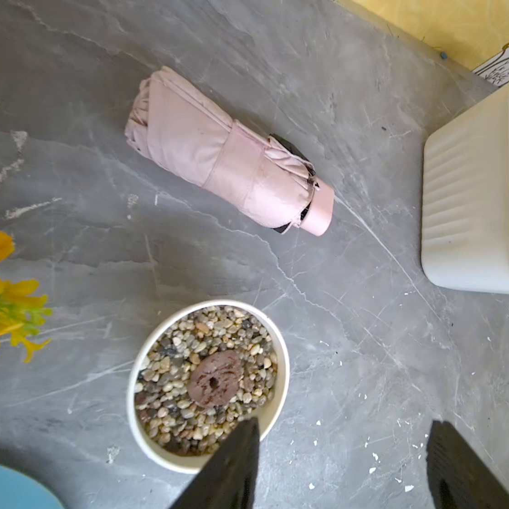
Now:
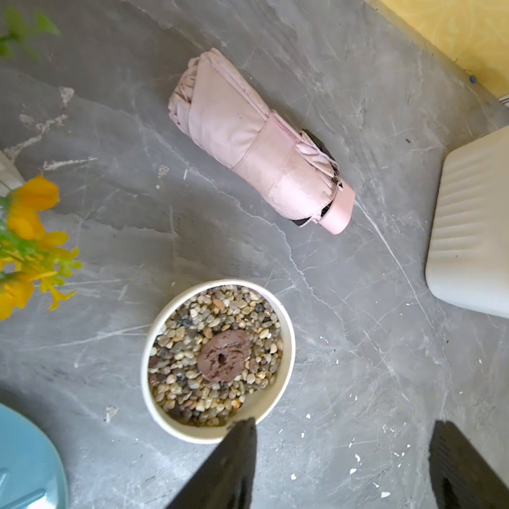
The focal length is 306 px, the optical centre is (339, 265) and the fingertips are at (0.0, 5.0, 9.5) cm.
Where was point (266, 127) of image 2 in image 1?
[230, 138]
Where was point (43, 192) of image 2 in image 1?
out of view
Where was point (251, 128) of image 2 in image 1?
[215, 141]
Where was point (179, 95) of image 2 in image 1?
[134, 120]
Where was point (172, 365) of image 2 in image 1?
[161, 398]
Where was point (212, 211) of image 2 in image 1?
[190, 232]
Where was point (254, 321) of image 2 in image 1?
[243, 339]
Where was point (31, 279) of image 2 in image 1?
out of view
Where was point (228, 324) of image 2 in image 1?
[216, 346]
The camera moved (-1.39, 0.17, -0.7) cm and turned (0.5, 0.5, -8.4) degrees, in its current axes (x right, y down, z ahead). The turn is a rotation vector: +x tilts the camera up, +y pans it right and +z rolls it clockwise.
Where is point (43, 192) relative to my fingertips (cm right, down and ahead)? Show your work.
Same point in image 1: out of view, so can't triangulate
Estimated depth ~ 14.1 cm
Right of the camera ~ -13.7 cm
Down from the camera ~ -3.1 cm
Offset = (right, down, depth) - fingertips = (-13.7, -3.1, 14.1) - (0.0, 5.0, 9.5) = (-13.7, -8.1, 4.6) cm
Between the fingers? no
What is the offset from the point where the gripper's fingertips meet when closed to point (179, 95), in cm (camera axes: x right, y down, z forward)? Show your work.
Same point in image 1: (134, 120)
Lens distortion: small
Corrected for the turn = (134, 120) rotated by (-0.5, -0.5, 8.4) degrees = (154, 94)
Parallax in x = 154 - 179 = -25 px
Pixels from centre = 154 - 339 = -185 px
Depth = (focal length * move right - pixels from centre * move ahead) / parallax = (306 * (-1.39) - (-185) * (-0.7)) / (-25) = (-425.34 - 129.5) / (-25) = -554.84 / (-25) = 22.2 cm
Right of the camera ~ -11.7 cm
Down from the camera ~ -11.6 cm
Offset = (right, down, depth) - fingertips = (-11.7, -11.6, 22.2) - (0.0, 5.0, 9.5) = (-11.7, -16.6, 12.7) cm
Between the fingers? no
